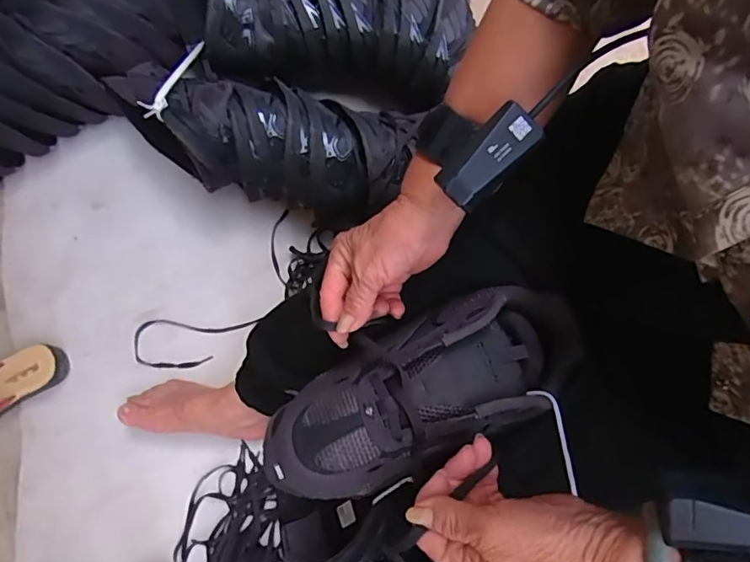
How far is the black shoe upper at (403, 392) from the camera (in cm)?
39.8
